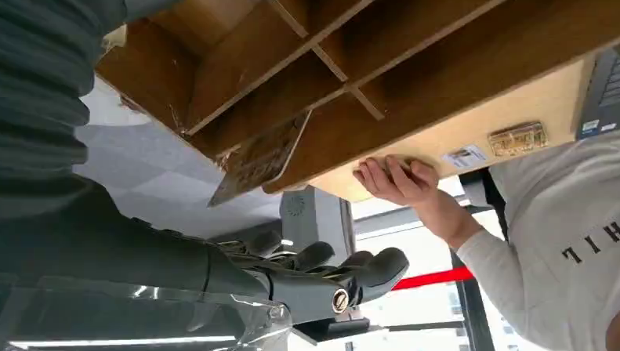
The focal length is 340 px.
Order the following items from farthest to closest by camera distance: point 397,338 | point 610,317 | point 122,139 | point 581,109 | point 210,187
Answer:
point 397,338
point 210,187
point 122,139
point 610,317
point 581,109

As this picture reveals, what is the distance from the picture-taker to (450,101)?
147 mm

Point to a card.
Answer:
(259, 161)

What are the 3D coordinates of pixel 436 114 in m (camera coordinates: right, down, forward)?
(0.056, -0.027, 0.149)

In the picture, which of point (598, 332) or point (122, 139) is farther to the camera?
point (122, 139)

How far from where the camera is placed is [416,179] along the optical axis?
547 millimetres

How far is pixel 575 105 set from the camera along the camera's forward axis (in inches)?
16.83

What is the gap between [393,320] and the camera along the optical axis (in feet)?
12.330

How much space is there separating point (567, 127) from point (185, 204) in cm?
282.9

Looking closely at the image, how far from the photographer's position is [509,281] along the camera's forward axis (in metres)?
0.703

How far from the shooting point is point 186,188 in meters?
2.559

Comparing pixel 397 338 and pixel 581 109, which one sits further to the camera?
pixel 397 338

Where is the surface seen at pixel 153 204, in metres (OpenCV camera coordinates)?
(-1.286, 0.235, 2.802)

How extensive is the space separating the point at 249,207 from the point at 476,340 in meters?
2.382

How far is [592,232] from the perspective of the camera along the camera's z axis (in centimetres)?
62.6

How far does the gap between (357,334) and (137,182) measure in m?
1.863

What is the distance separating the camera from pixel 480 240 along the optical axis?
29.16 inches

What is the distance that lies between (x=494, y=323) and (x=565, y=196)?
3043 mm
